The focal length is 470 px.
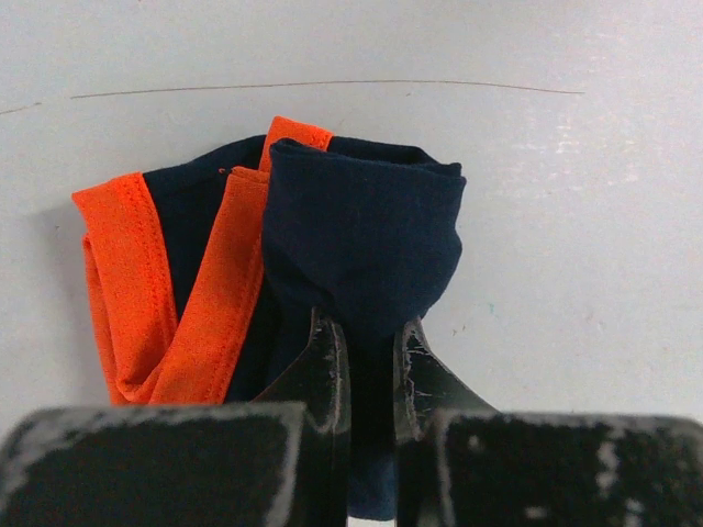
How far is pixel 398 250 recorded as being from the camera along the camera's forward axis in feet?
0.402

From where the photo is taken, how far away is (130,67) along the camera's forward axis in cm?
15.2

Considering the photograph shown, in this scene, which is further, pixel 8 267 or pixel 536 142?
pixel 536 142

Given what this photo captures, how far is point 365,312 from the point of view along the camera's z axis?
0.394ft

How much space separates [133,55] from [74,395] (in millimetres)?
106

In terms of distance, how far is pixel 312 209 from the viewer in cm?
12.3

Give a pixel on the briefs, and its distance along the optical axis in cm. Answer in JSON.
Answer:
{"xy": [354, 236], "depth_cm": 12.2}

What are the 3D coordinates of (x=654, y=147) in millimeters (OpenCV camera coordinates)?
(135, -52, 201)

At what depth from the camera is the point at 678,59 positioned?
206mm

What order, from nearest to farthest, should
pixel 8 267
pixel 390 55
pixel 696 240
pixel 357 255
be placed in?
pixel 357 255 → pixel 8 267 → pixel 390 55 → pixel 696 240

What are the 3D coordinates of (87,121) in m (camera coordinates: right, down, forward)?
(-0.080, -0.043, 0.149)

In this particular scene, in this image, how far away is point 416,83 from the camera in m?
0.175

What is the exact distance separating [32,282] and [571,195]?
0.636 feet

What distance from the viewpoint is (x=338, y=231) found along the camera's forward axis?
0.399ft

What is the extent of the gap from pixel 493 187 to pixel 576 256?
0.155ft

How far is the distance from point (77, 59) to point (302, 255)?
9.6 cm

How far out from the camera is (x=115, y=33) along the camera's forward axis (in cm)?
15.1

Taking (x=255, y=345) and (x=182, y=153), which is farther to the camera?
(x=182, y=153)
